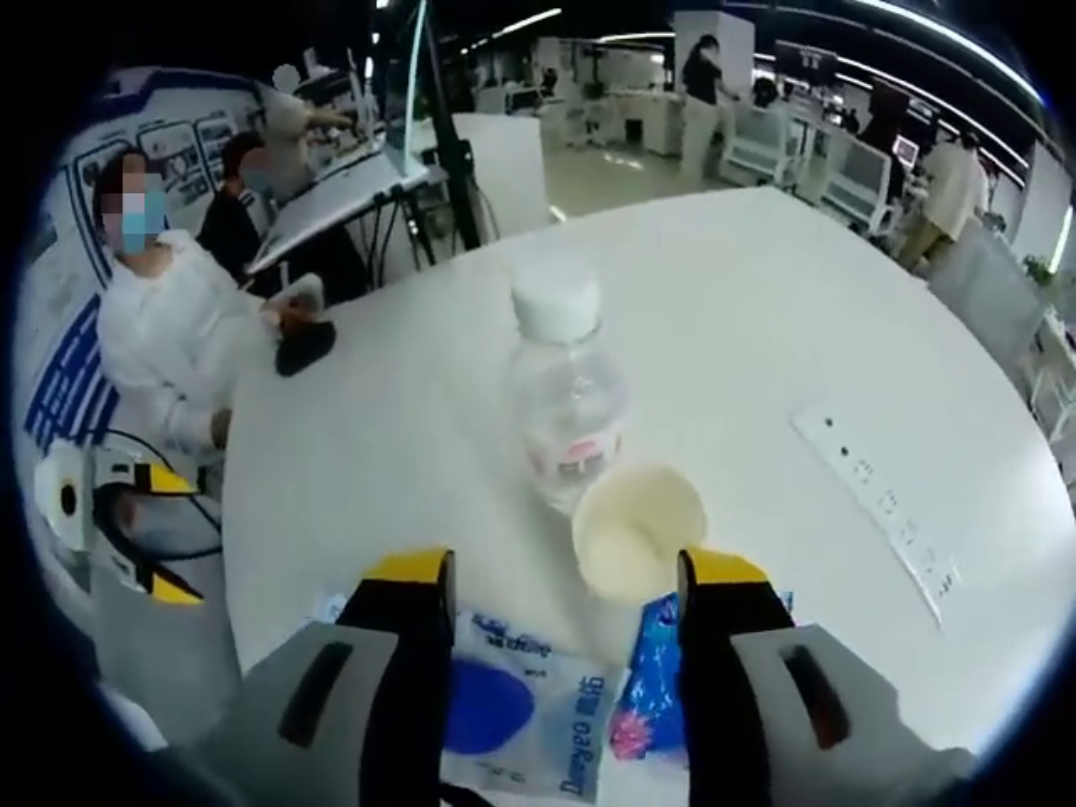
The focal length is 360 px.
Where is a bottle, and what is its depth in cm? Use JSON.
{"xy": [569, 390], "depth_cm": 14.5}
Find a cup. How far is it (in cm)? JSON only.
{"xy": [622, 542], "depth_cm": 23.0}
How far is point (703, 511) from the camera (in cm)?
15.8
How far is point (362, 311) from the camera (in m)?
0.433
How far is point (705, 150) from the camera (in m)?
2.544
